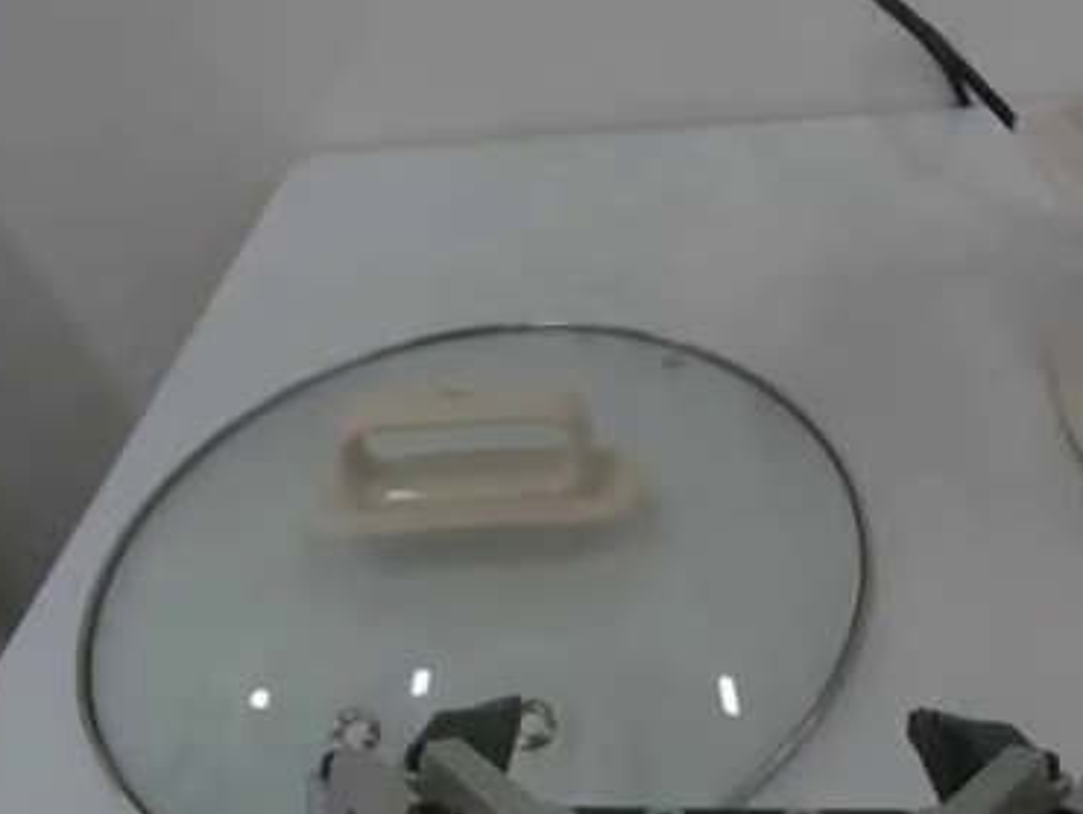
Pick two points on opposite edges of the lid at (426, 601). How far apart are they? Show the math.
Actual size ≈ 26.9 cm
Edges: (79, 676), (857, 510)
Size in the image = √((857 − 79)² + (676 − 510)²) = 796 px
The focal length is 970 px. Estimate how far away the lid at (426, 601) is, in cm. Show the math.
Depth = focal length × actual size ÷ size in the image = 970 × 26.9 ÷ 796 = 32.8 cm
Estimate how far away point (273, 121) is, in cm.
60.1
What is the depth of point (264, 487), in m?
0.374
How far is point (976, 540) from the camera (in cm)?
34.4
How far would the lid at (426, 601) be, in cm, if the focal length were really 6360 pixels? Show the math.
Depth = focal length × actual size ÷ size in the image = 6360 × 26.9 ÷ 796 = 214.9 cm
